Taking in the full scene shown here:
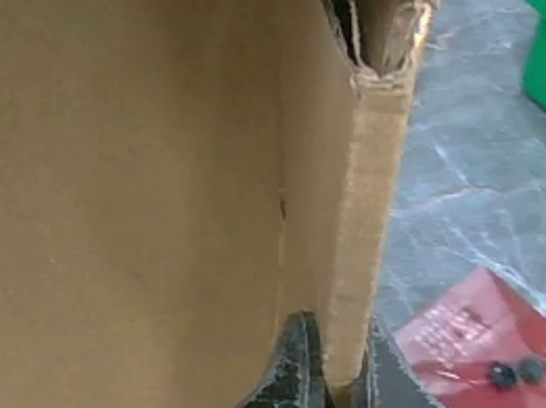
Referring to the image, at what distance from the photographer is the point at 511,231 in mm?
310

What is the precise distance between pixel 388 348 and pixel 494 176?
0.22m

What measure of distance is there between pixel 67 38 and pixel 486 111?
23.4 centimetres

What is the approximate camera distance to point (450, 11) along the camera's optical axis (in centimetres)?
40.1

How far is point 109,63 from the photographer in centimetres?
16.4

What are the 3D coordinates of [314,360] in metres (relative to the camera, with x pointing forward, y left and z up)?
(0.124, -0.007, -0.024)

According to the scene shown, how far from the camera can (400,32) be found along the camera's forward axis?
8.9 centimetres

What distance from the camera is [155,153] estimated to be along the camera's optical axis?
0.556ft

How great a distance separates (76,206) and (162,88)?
30mm

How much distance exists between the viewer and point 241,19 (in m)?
0.16

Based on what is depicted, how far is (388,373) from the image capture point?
113 millimetres

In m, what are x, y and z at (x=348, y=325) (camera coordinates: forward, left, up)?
(0.110, -0.010, -0.016)

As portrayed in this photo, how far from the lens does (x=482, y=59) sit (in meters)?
0.38

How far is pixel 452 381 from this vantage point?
262 millimetres

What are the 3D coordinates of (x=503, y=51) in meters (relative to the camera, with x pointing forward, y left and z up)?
(0.383, -0.110, 0.072)
